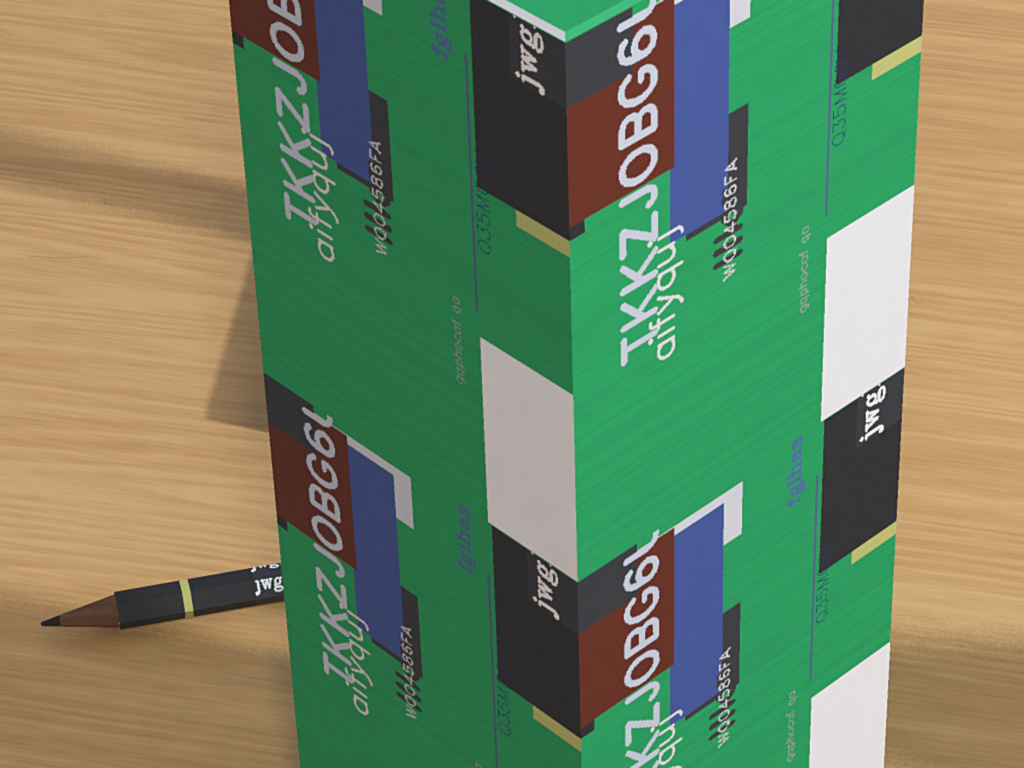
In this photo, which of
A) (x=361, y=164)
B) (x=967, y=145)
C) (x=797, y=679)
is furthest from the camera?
(x=967, y=145)

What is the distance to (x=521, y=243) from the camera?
487 millimetres

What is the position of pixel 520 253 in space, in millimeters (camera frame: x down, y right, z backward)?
(-18, 1, -489)

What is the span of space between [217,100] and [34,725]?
0.221 meters

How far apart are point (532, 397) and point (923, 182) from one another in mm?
330

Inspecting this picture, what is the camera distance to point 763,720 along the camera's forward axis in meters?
0.574

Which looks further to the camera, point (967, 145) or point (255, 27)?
point (967, 145)

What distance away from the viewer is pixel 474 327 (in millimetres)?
506

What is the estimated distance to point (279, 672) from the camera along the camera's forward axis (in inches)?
27.15

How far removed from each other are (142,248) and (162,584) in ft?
0.419

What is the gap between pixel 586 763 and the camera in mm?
541

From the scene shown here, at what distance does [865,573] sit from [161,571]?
19.1 cm

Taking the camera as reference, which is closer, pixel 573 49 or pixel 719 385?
pixel 573 49

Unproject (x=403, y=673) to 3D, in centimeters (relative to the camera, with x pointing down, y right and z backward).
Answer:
(4.8, -1.8, -57.0)

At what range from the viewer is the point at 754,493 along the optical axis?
541 millimetres

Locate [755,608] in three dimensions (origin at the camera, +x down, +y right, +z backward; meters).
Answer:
(0.036, 0.039, -0.557)

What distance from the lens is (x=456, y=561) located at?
0.541 m

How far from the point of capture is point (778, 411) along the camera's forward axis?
1.756 ft

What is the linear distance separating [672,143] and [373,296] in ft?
0.202

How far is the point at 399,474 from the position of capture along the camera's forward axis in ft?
1.778

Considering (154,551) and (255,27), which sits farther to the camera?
(154,551)

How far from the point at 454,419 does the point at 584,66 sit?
0.256 feet

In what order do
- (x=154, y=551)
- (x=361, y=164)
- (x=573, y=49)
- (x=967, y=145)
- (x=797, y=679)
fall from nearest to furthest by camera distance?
(x=573, y=49), (x=361, y=164), (x=797, y=679), (x=154, y=551), (x=967, y=145)
